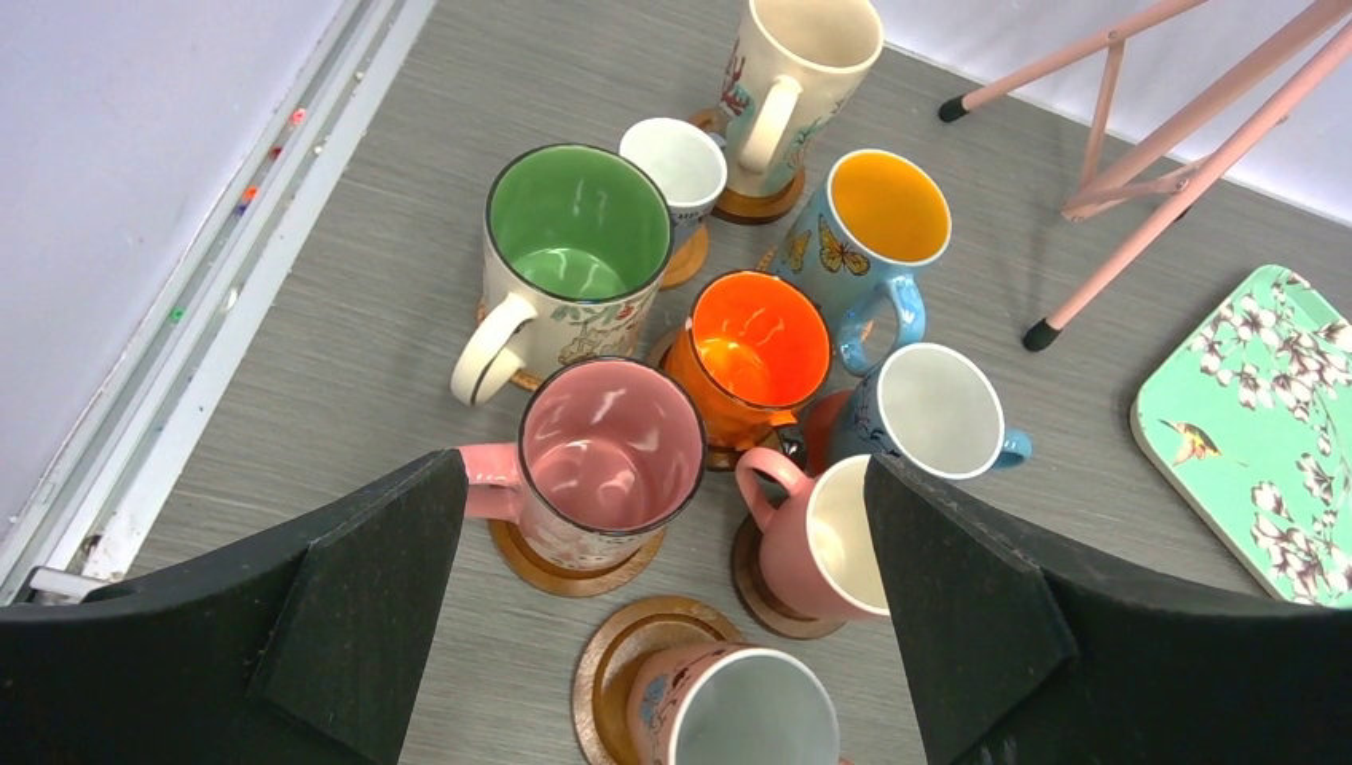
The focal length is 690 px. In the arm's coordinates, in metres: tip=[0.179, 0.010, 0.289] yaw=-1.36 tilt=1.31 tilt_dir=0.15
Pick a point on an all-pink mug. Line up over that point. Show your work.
All-pink mug: pixel (818, 561)
Going straight down, the gripper lands at: (549, 611)
Gap right in the picture ≈ 0.119 m
Gap up in the picture ≈ 0.014 m
Picture right, in the arm's axes = (cos(yaw), sin(yaw)) = (cos(-1.36), sin(-1.36)) = (0.209, -0.978)
Picture up, in the arm's axes = (-sin(yaw), cos(yaw)) = (0.978, 0.209)
Move = gap right × picture right + gap up × picture up = 0.119 × (0.209, -0.978) + 0.014 × (0.978, 0.209) = (0.039, -0.113) m
Goal = tip + move = (0.179, 0.010) + (0.039, -0.113) = (0.218, -0.103) m
Distance to move = √(0.039² + (-0.113)²) = 0.120 m
Lined up before the move (within 0.02 m)? 0.120 ≥ 0.02, so no
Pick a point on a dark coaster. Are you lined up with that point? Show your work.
Dark coaster: pixel (777, 617)
Going straight down, the gripper lands at: (549, 611)
Gap right in the picture ≈ 0.138 m
Gap up in the picture ≈ -0.001 m
Picture right, in the arm's axes = (cos(yaw), sin(yaw)) = (cos(-1.36), sin(-1.36)) = (0.209, -0.978)
Picture up, in the arm's axes = (-sin(yaw), cos(yaw)) = (0.978, 0.209)
Move = gap right × picture right + gap up × picture up = 0.138 × (0.209, -0.978) + (-0.001) × (0.978, 0.209) = (0.028, -0.135) m
Goal = tip + move = (0.179, 0.010) + (0.028, -0.135) = (0.207, -0.125) m
Distance to move = √(0.028² + (-0.135)²) = 0.138 m
Lined up (within 0.02 m)? 0.138 ≥ 0.02, so no
